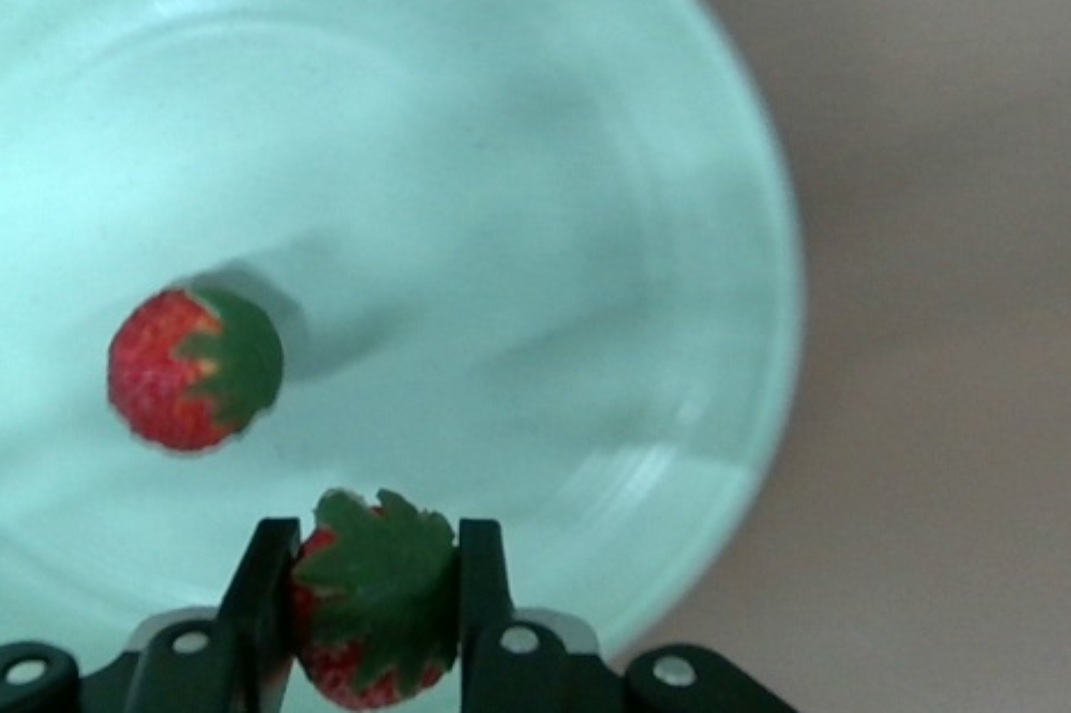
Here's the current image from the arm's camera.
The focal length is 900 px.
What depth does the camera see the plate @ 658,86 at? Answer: Around 155 millimeters.
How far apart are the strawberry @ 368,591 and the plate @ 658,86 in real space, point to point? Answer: Best guess: 96 millimeters.
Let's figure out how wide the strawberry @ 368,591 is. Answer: About 25 millimeters.
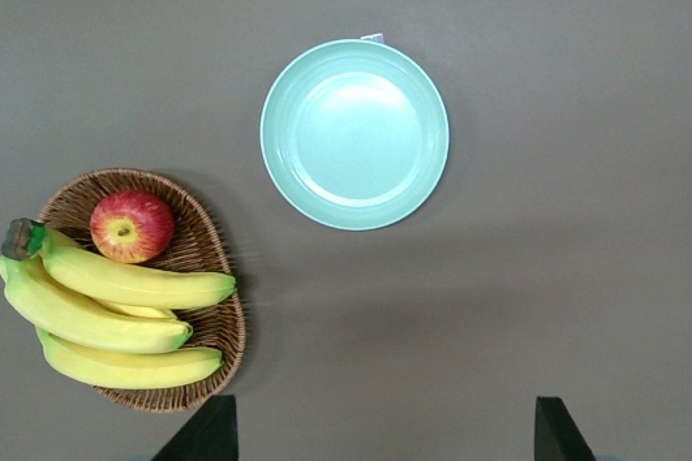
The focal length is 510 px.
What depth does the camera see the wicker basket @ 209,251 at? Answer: Around 542 millimeters.
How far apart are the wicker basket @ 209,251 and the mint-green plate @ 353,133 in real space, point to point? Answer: Best guess: 201 millimeters.
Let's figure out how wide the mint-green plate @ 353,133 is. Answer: About 199 millimeters.
